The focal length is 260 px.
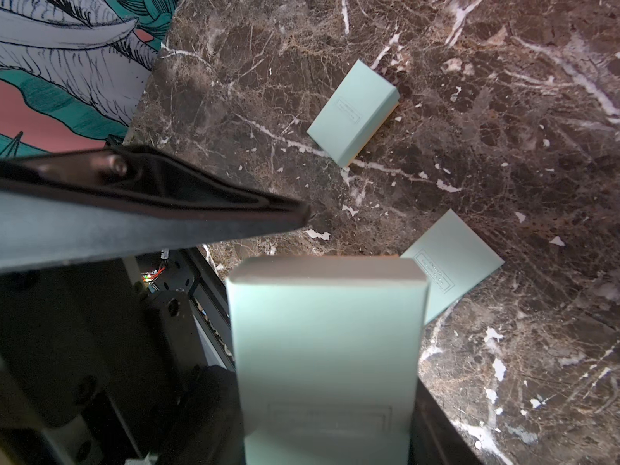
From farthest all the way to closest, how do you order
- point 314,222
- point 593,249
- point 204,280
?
point 204,280 → point 314,222 → point 593,249

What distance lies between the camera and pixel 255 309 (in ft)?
0.226

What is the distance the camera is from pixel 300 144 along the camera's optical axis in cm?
31.4

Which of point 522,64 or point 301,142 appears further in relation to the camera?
point 301,142

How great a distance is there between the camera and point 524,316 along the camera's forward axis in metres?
0.190

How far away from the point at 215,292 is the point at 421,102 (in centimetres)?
33.0

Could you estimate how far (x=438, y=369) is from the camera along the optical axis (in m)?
0.217

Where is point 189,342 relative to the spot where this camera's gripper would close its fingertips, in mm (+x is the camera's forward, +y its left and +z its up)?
(43, 67, 0)

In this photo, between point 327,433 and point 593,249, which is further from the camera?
point 593,249

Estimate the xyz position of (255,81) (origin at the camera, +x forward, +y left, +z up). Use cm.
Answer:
(36.3, 7.4, 19.0)

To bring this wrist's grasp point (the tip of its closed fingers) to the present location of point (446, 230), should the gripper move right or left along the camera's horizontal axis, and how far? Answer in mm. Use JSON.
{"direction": "right", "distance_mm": 101}

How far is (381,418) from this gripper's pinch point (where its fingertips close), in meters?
0.026

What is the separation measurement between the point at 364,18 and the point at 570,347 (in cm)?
33.5

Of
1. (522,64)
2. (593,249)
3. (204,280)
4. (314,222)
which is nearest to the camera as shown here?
(593,249)

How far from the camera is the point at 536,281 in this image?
0.188m

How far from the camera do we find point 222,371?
0.500ft

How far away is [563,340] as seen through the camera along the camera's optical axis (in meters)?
0.177

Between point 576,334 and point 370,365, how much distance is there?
203 mm

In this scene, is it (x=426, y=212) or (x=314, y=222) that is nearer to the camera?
(x=426, y=212)

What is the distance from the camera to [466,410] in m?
0.204

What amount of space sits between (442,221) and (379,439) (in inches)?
6.45

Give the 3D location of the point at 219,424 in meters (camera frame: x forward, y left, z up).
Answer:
(0.073, 0.025, -0.050)

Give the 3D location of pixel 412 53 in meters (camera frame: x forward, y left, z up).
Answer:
(0.252, -0.100, 0.162)

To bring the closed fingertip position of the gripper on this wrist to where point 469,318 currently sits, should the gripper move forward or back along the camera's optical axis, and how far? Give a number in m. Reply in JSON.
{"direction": "forward", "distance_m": 0.115}

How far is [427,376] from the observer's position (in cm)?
22.1

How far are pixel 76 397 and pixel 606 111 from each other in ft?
1.061

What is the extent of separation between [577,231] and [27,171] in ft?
0.935
